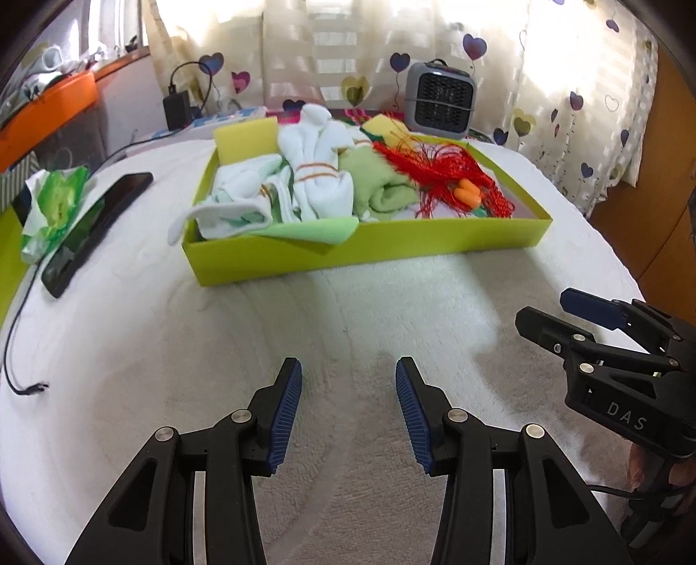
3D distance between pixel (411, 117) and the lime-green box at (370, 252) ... 340 mm
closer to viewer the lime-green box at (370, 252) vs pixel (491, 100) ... The lime-green box at (370, 252)
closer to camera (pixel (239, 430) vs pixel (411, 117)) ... Pixel (239, 430)
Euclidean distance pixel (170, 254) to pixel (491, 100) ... 654 mm
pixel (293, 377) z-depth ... 104 mm
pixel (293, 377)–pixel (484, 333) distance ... 114 mm
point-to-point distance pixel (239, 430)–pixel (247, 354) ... 63 mm
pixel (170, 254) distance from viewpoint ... 163 mm
